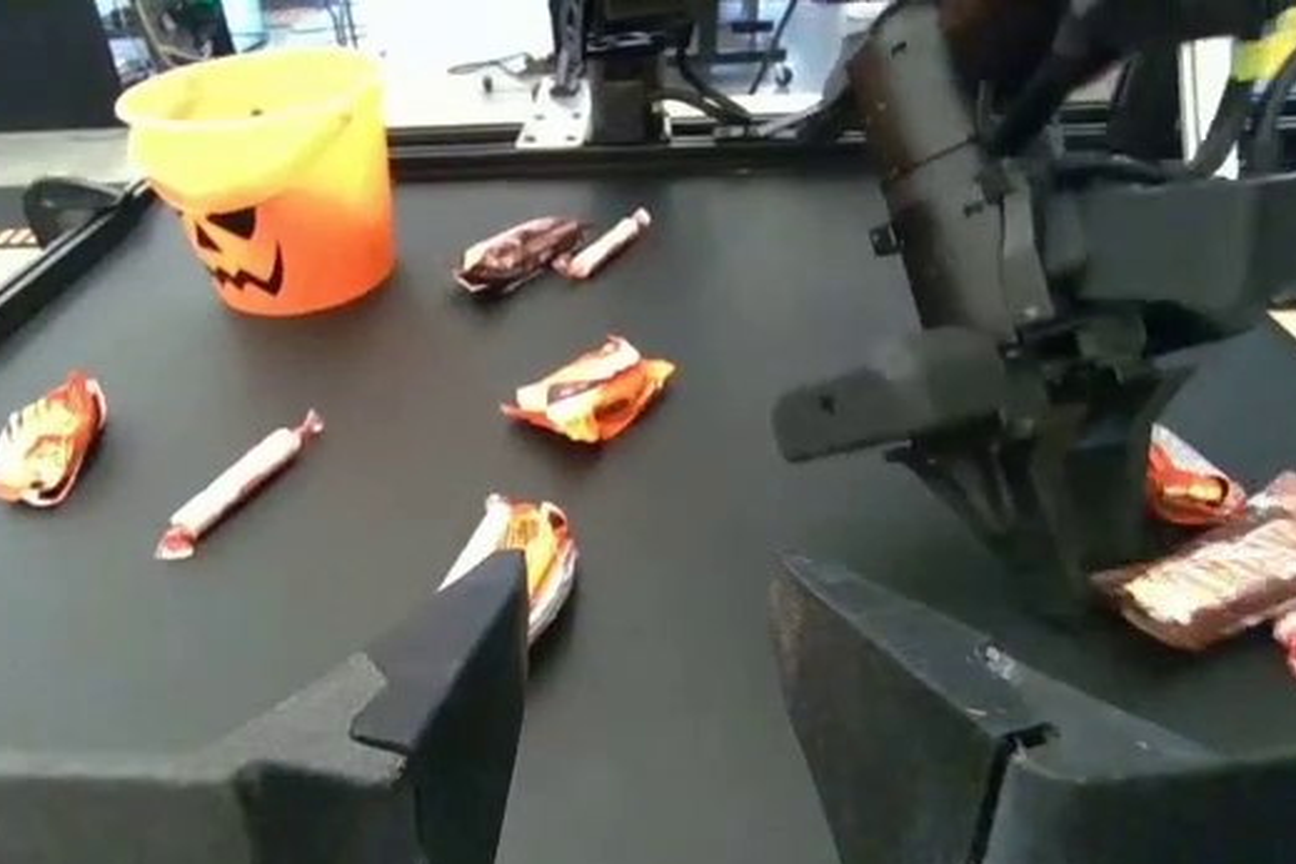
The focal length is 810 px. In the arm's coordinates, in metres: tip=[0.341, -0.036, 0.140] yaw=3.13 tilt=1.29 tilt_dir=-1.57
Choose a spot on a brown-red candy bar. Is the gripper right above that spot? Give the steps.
Brown-red candy bar: at (1274, 560)
Spot straight below the gripper: below the picture
Offset right in the picture ≈ 0.205 m
Offset up in the picture ≈ 0.107 m
Picture right, in the arm's axes = (cos(yaw), sin(yaw)) = (cos(3.13), sin(3.13)) = (-1.000, 0.012)
Picture up, in the arm's axes = (-sin(yaw), cos(yaw)) = (-0.012, -1.000)
Move = offset right · picture right + offset up · picture up = 0.205 · (-1.000, 0.012) + 0.107 · (-0.012, -1.000) = (-0.206, -0.105) m
New position = tip + move = (0.341, -0.036) + (-0.206, -0.105) = (0.135, -0.141) m
Length of the move = √((-0.206)² + (-0.105)²) = 0.231 m
Lined up (within 0.02 m)? 0.231 ≥ 0.02, so no
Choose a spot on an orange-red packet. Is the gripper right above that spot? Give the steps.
Orange-red packet: at (593, 398)
Spot straight below the gripper: below the picture
Offset right in the picture ≈ -0.009 m
Offset up in the picture ≈ 0.228 m
Picture right, in the arm's axes = (cos(yaw), sin(yaw)) = (cos(3.13), sin(3.13)) = (-1.000, 0.012)
Picture up, in the arm's axes = (-sin(yaw), cos(yaw)) = (-0.012, -1.000)
Move = offset right · picture right + offset up · picture up = -0.009 · (-1.000, 0.012) + 0.228 · (-0.012, -1.000) = (0.006, -0.228) m
New position = tip + move = (0.341, -0.036) + (0.006, -0.228) = (0.347, -0.264) m
Length of the move = √(0.006² + (-0.228)²) = 0.228 m
Lined up (within 0.02 m)? 0.228 ≥ 0.02, so no
